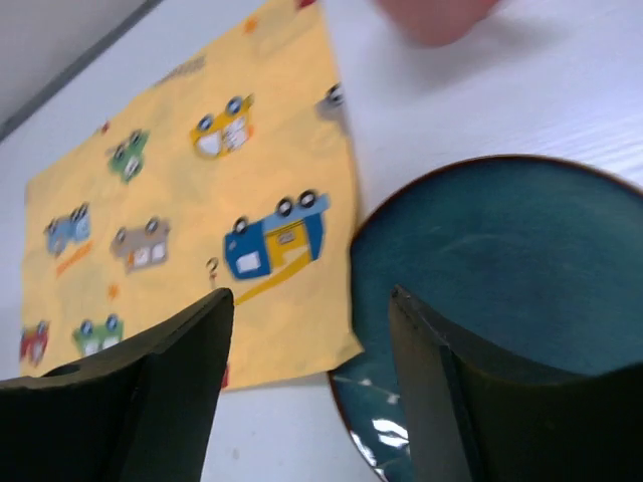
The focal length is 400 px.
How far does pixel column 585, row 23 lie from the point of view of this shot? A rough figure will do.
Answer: 24 centimetres
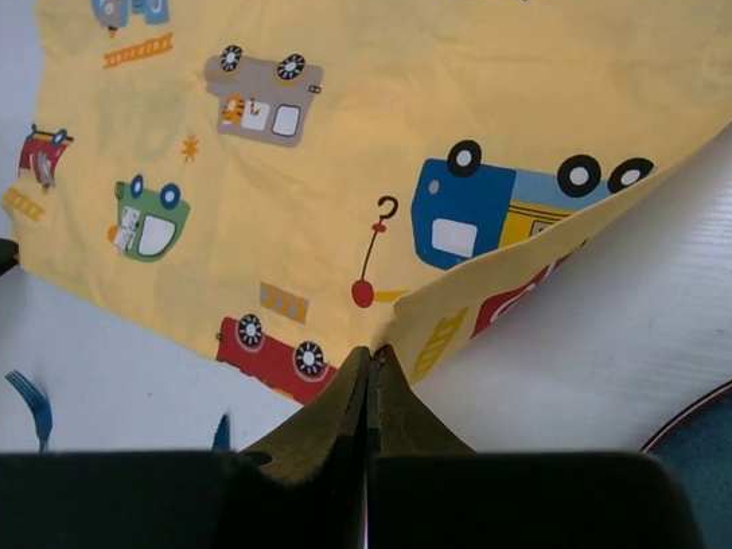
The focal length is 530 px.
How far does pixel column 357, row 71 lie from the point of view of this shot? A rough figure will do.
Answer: 29 centimetres
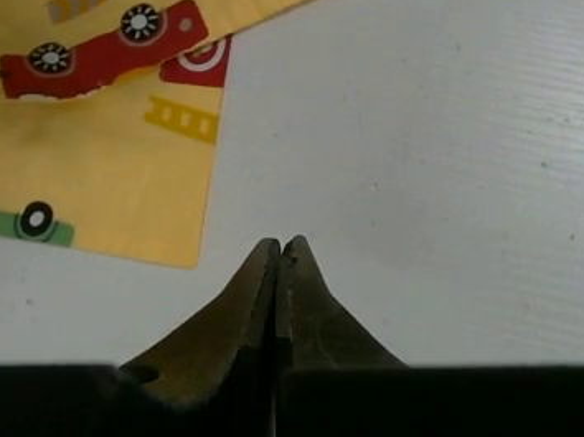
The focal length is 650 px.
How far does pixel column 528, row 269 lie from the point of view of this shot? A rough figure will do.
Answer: 23 centimetres
